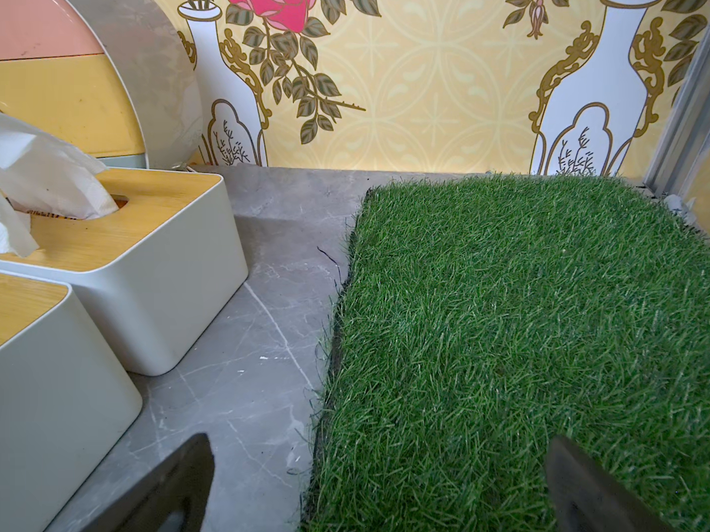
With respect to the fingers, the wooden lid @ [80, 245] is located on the left.
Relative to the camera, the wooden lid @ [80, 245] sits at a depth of twenty-one centimetres.
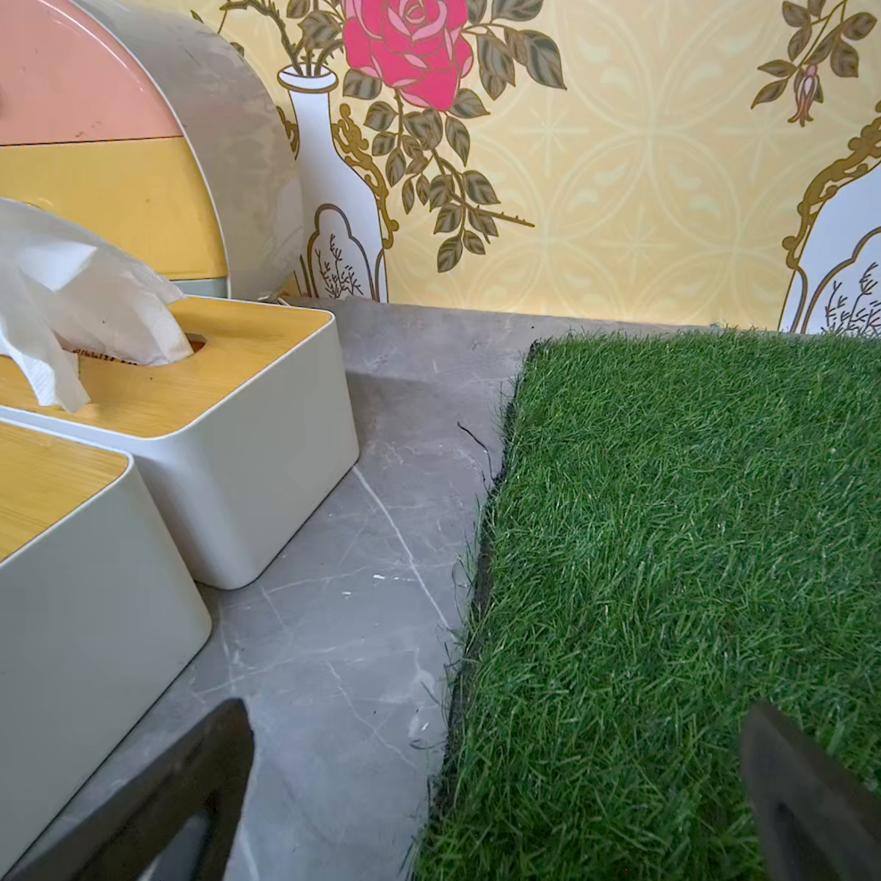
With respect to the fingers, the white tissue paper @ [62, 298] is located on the left.
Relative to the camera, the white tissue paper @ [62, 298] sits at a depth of twenty-one centimetres.
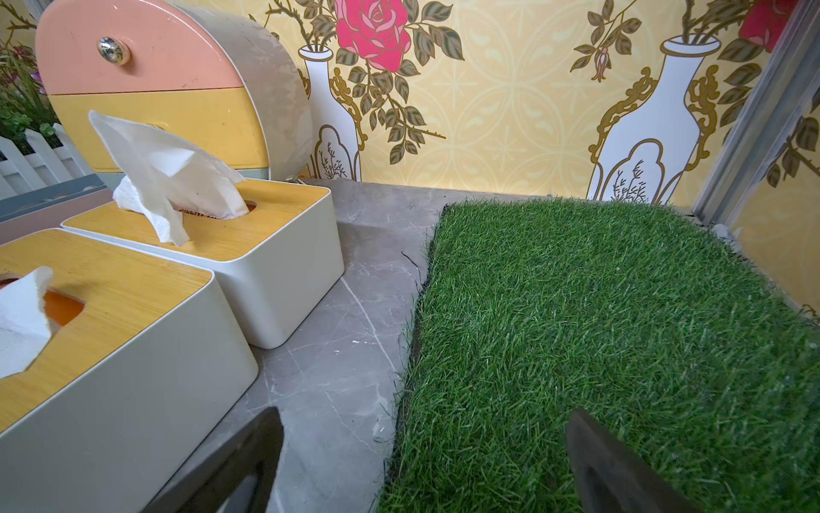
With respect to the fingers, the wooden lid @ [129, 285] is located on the left.
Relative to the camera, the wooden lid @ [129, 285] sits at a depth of nineteen centimetres.
